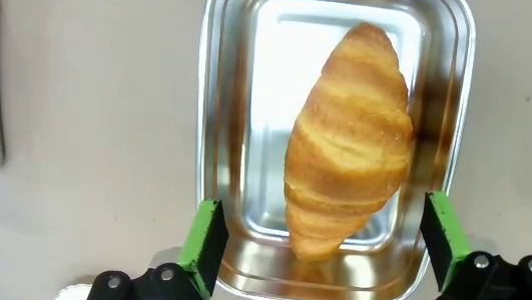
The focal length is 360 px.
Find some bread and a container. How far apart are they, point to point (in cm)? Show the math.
Bread: pixel (349, 139), depth ~ 17.5 cm
Container: pixel (212, 107), depth ~ 17.4 cm
Offset across the image ~ 6.8 cm
Depth offset = 17.5 - 17.4 = 0.1 cm
Total distance = sqrt(offset across the image**2 + depth offset**2) = sqrt(6.8**2 + 0.1**2) = 6.8 cm
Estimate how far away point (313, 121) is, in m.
0.183
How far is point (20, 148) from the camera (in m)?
0.244
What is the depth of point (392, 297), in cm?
18.8
